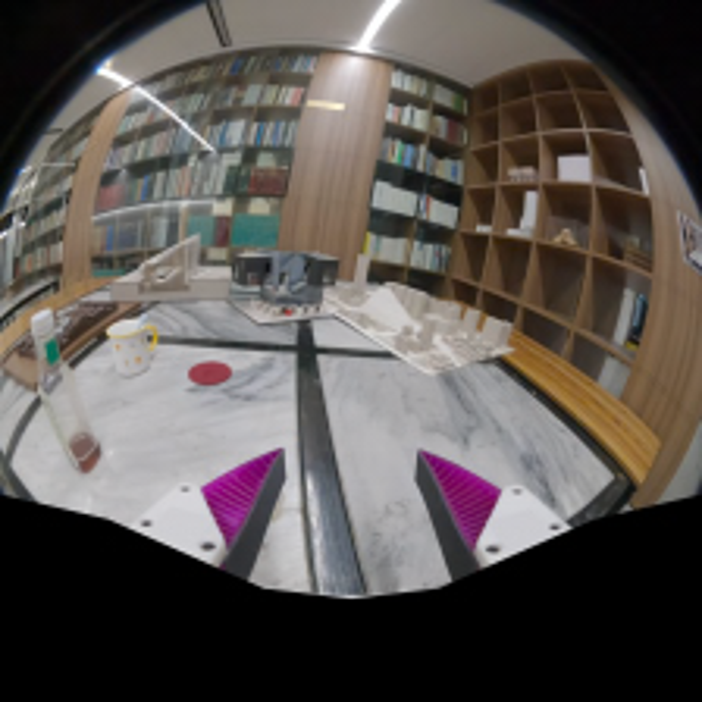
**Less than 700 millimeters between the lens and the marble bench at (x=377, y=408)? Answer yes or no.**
Yes.

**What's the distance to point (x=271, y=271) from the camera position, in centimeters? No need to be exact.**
Roughly 84 centimeters from the viewpoint.

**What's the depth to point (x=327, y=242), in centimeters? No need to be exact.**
Maybe 225 centimeters.

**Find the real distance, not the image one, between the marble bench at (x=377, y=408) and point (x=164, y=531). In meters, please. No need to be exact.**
About 0.43 meters, straight-line.

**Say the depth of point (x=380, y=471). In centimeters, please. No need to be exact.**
34 centimeters, roughly.

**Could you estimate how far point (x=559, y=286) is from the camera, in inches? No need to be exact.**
About 67 inches.

